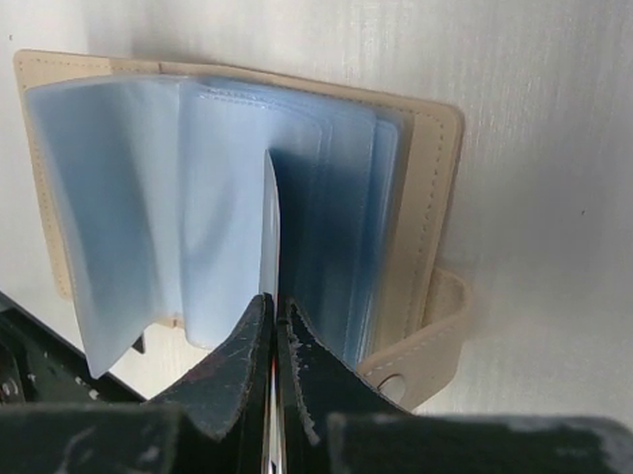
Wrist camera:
In this picture, how far from the camera is the card holder at (432, 175)? (Unit: centimetres) Format: JSON
Answer: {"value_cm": 13.2}
Is point (349, 18) less than 20 cm out from the lens? Format: JSON
Answer: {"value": true}
Let me know the depth of point (230, 85). (Unit: centimetres) Format: JSON
Answer: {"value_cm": 15.9}
